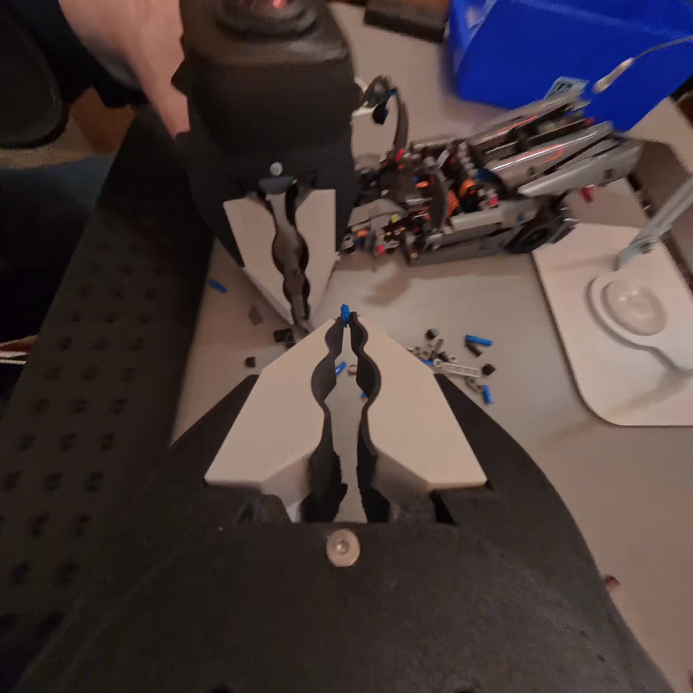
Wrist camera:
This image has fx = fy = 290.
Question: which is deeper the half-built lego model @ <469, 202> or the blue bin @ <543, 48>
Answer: The blue bin lies farther out.

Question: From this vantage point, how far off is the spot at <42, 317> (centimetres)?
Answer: Its depth is about 36.4 centimetres.

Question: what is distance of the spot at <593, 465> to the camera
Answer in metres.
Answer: Close to 0.229 metres.

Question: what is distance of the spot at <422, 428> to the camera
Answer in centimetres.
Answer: Somewhere near 7.6 centimetres.

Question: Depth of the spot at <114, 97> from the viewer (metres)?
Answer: 0.277 metres.

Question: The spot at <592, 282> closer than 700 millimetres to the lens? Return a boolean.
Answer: true

